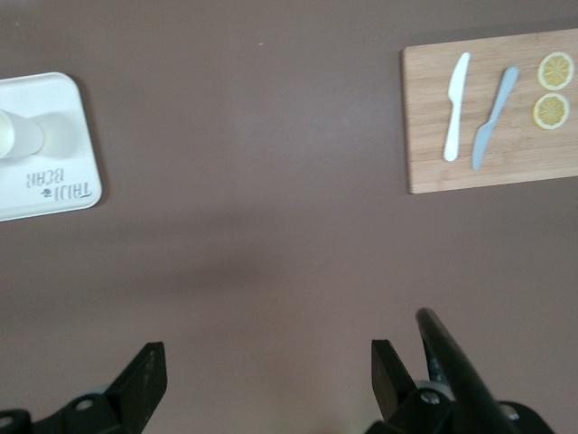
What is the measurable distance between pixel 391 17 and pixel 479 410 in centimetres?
61.0

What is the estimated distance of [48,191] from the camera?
588 mm

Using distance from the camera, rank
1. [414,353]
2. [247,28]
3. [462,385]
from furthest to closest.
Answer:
[414,353], [247,28], [462,385]

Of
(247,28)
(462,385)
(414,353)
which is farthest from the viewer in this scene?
(414,353)

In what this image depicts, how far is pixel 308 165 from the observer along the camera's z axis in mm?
595

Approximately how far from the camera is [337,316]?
0.64 m

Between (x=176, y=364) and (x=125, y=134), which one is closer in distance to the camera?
(x=125, y=134)

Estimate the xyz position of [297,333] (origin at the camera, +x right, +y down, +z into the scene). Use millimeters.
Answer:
(12, 212, 644)

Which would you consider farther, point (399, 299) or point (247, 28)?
point (399, 299)

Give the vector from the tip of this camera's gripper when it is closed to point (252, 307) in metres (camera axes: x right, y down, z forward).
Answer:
(-0.059, 0.102, 0.470)

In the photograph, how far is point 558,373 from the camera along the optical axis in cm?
67.2

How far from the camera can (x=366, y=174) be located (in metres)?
0.60

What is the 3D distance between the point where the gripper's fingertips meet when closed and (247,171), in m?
0.46

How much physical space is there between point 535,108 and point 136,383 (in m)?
0.69

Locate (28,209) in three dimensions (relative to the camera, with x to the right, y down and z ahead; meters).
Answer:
(-0.449, -0.016, 0.591)

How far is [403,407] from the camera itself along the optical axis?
0.10 meters

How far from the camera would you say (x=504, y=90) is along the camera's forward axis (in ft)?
1.86

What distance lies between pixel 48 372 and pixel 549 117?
99.7 cm

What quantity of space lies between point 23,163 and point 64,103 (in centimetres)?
12.5

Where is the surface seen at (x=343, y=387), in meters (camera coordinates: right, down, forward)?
(0.100, 0.323, 0.665)

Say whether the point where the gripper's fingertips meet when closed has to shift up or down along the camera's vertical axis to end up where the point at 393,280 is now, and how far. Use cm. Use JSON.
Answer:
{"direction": "down", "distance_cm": 5.3}

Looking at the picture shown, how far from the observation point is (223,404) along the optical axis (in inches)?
26.14

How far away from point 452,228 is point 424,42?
317 millimetres

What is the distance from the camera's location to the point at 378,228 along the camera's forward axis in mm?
616

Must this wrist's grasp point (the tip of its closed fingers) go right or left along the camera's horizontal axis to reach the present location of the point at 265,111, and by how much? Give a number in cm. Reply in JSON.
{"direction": "left", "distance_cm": 3.1}

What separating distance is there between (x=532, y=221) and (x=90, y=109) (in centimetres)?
78.6

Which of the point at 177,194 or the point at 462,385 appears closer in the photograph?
the point at 462,385
